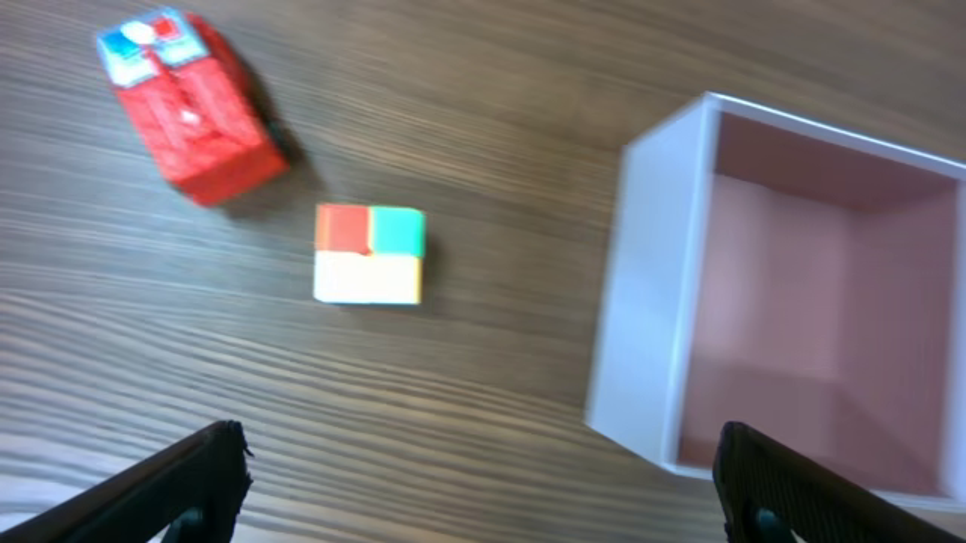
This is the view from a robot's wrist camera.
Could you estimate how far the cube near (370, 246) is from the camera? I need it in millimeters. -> 248mm.
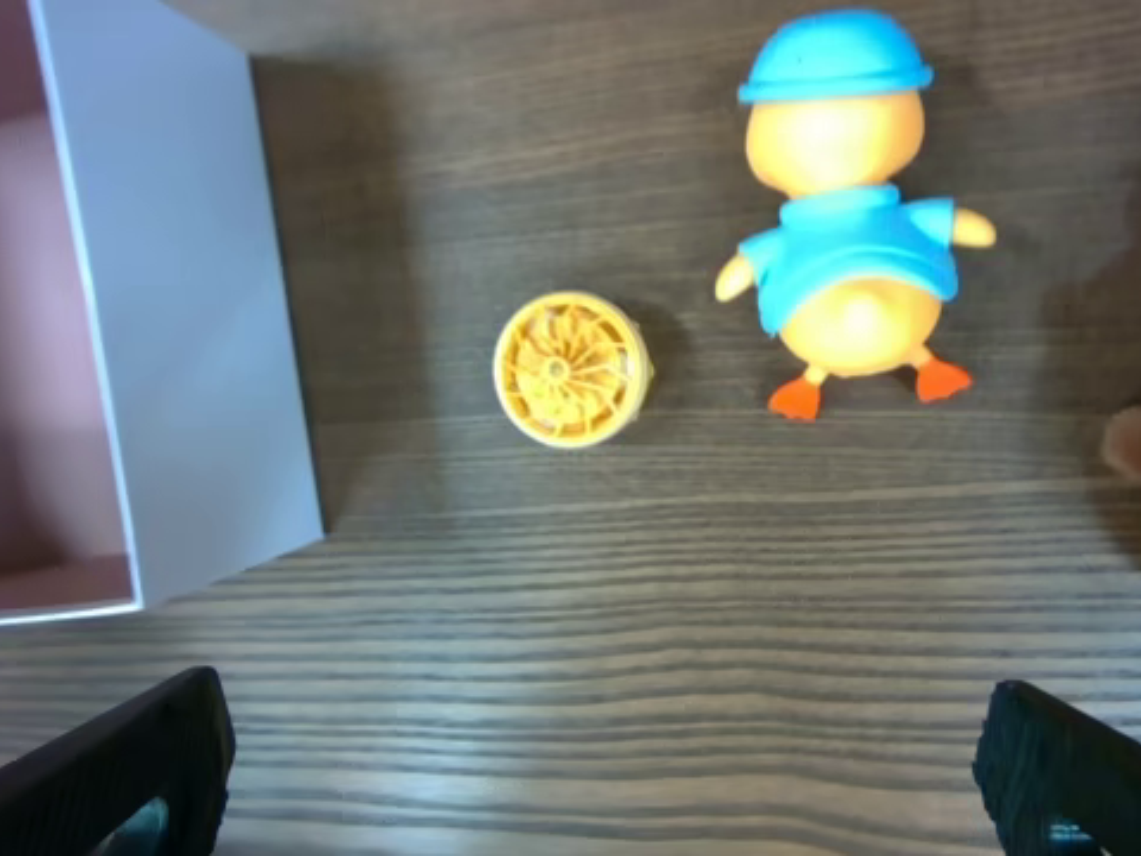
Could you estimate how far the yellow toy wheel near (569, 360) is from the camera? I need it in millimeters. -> 253mm.
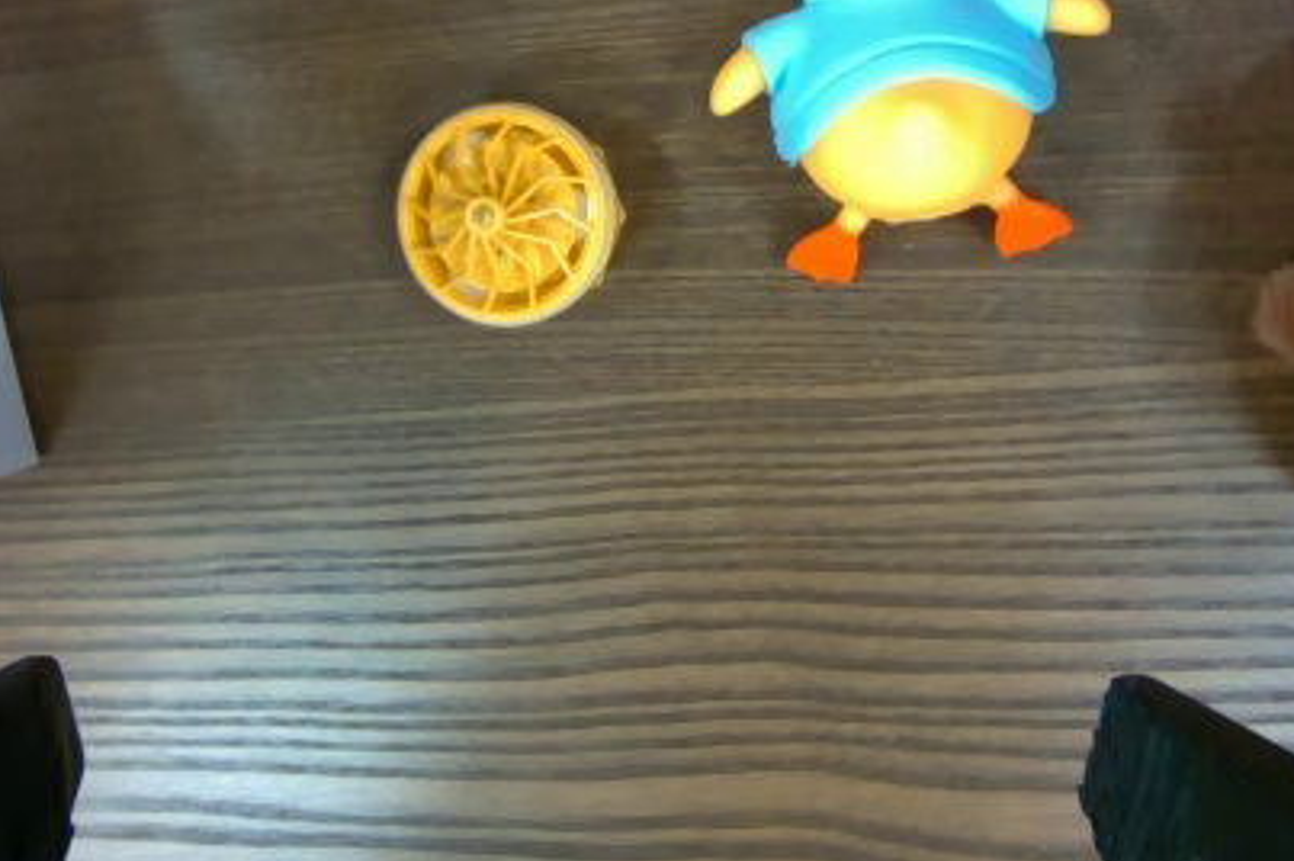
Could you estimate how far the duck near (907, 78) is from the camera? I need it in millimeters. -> 196mm.
